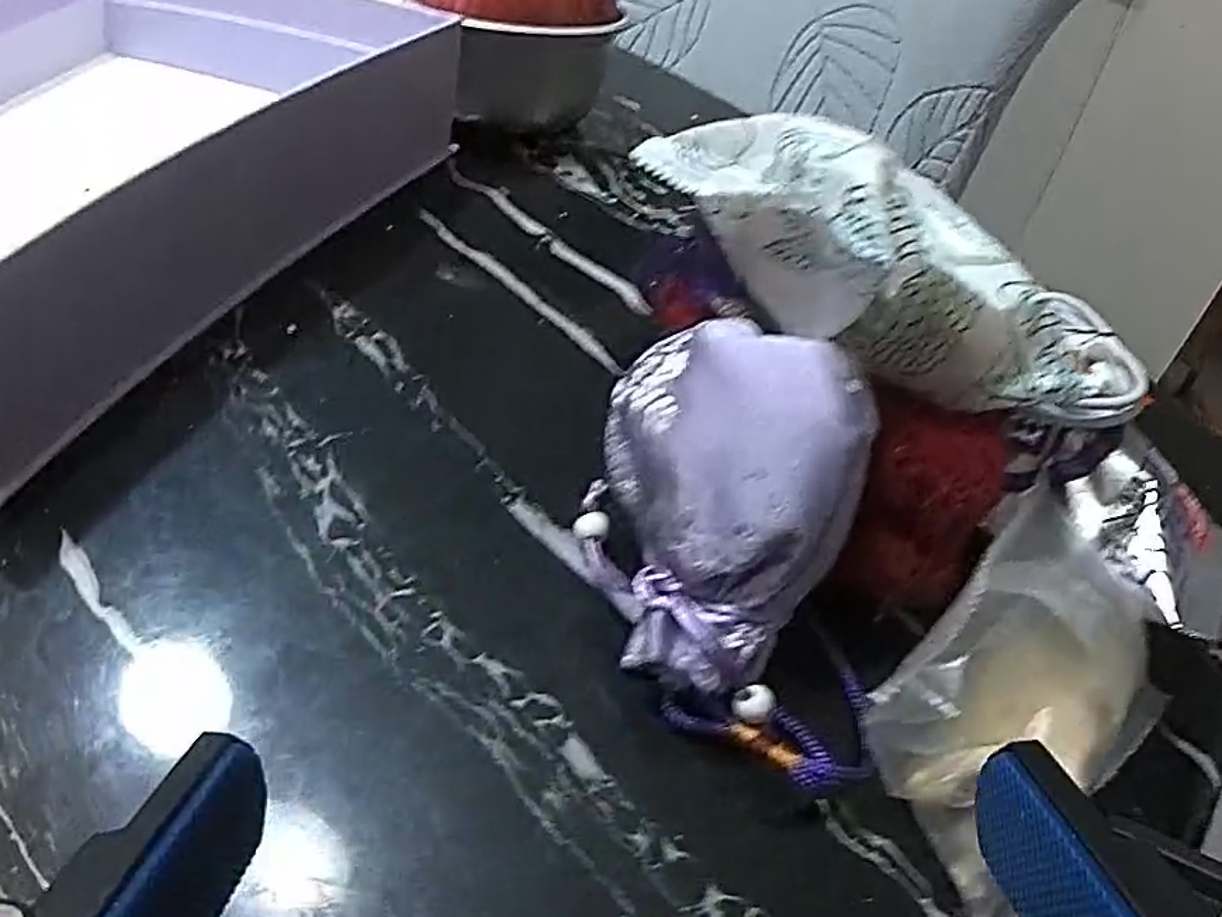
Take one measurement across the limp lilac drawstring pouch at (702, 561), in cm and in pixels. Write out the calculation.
Actual size: about 7.3 cm
Edge pixels: (666, 691), (767, 334)
Size in the image = sqrt((767 - 666)^2 + (691 - 334)^2) = 371 px
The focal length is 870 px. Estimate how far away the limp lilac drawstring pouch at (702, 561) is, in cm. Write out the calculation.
Depth = focal length * actual size / size in the image = 870 * 7.3 / 371 = 17.1 cm
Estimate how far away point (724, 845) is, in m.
0.159
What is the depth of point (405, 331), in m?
0.243
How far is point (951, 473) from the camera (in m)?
0.176
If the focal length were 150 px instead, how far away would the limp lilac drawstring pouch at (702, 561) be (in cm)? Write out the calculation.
Depth = focal length * actual size / size in the image = 150 * 7.3 / 371 = 3.0 cm
